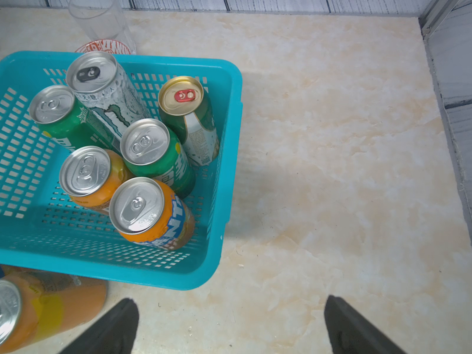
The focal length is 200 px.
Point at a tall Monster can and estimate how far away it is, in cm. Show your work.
Pixel: (99, 83)
Opposite edges: (87, 106), (128, 77)
Span in pixels = sqrt((128 - 87)^2 + (106 - 77)^2) = 50 px
Physical span ≈ 5.2 cm
Distance = focal length * physical span / span in pixels = 200 * 5.2 / 50 = 20.8 cm
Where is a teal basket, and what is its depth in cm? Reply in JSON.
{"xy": [18, 224], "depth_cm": 28.8}
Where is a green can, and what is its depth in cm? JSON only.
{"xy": [154, 155], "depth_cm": 20.6}
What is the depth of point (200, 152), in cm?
27.9
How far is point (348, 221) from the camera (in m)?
0.29
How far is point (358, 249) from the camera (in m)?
0.27
